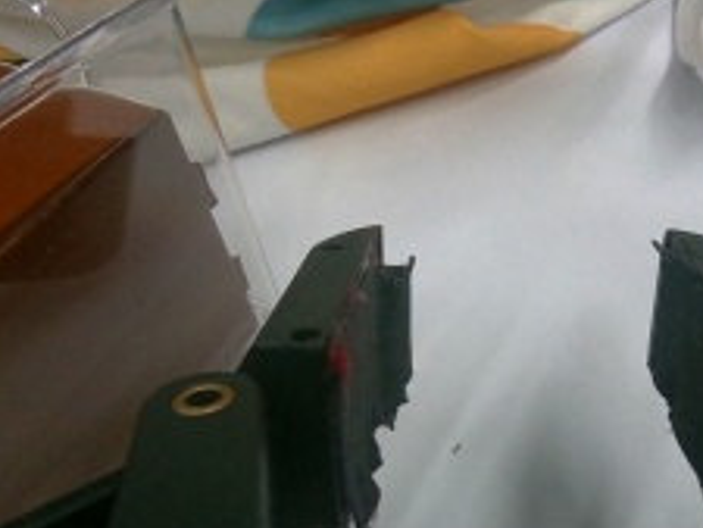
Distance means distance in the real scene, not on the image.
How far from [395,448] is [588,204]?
78 millimetres

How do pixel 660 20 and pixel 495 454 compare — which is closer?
pixel 495 454

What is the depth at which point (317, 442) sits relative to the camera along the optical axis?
7.4 centimetres

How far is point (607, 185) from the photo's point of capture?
16.4cm

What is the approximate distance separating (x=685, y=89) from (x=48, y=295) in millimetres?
172

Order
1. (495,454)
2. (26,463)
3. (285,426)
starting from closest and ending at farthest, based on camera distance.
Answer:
(285,426)
(26,463)
(495,454)

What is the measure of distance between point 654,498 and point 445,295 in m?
0.060

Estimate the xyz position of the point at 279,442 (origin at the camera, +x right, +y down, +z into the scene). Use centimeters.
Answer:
(-0.7, 1.9, 7.5)

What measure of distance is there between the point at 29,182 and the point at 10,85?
0.95 inches

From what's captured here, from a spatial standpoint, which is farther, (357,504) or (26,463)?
(26,463)

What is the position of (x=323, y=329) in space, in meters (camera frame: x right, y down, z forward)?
(-0.003, 0.007, 0.074)

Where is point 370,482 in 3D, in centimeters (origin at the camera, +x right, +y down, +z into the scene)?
(0.3, 2.7, 8.5)

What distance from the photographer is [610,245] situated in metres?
0.152

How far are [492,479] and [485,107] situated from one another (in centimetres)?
11.1

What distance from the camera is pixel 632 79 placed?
0.629 feet

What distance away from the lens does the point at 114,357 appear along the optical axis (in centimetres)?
10.8

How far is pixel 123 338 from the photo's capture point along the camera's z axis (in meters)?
0.109

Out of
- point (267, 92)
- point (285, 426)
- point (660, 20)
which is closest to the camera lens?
point (285, 426)

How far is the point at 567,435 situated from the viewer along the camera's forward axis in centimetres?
12.3

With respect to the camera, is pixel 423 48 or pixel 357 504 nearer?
pixel 357 504

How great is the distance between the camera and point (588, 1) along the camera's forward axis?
0.672 feet

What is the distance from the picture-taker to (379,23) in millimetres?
183

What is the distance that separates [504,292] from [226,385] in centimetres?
8.8
